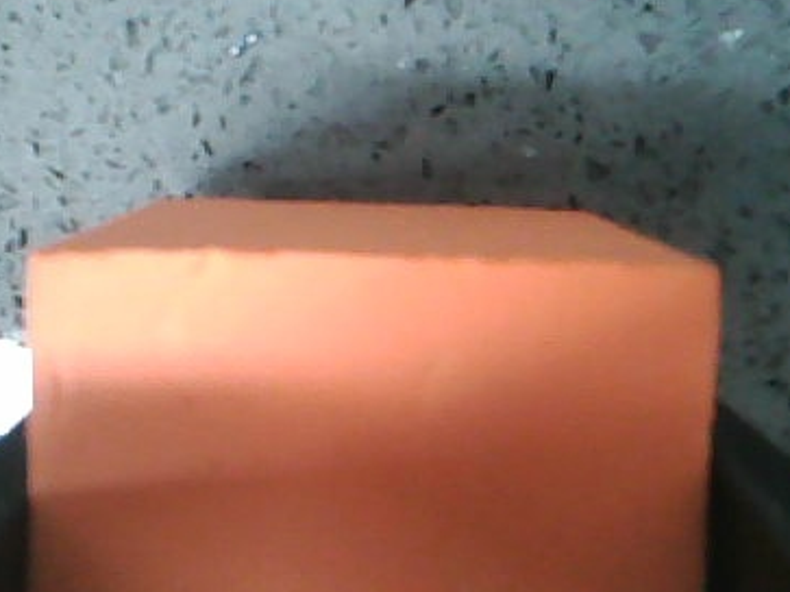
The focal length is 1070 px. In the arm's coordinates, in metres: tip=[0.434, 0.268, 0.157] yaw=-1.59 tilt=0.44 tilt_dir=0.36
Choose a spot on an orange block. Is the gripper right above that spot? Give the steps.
Orange block: at (358, 447)
Spot straight below the gripper: (390, 443)
Gap right in the picture ≈ 0.002 m
Gap up in the picture ≈ 0.006 m
Picture right, in the arm's axes = (cos(yaw), sin(yaw)) = (cos(-1.59), sin(-1.59)) = (-0.019, -1.000)
Picture up, in the arm's axes = (-sin(yaw), cos(yaw)) = (1.000, -0.019)
Move = gap right × picture right + gap up × picture up = 0.002 × (-0.019, -1.000) + 0.006 × (1.000, -0.019) = (0.006, -0.002) m
Goal = tip + move = (0.434, 0.268) + (0.006, -0.002) = (0.440, 0.266) m
Distance to move = √(0.006² + (-0.002)²) = 0.006 m
Lined up (within 0.02 m)? 0.006 < 0.02, so yes
